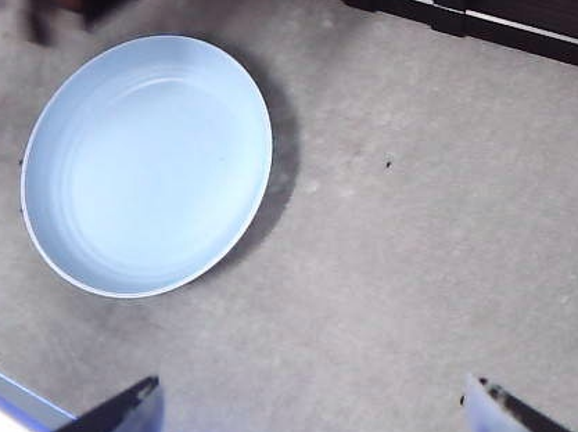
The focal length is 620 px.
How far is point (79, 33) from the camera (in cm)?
52.3
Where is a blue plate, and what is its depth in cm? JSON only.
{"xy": [149, 165], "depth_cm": 47.7}
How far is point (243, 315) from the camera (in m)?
0.436
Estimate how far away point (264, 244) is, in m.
0.444
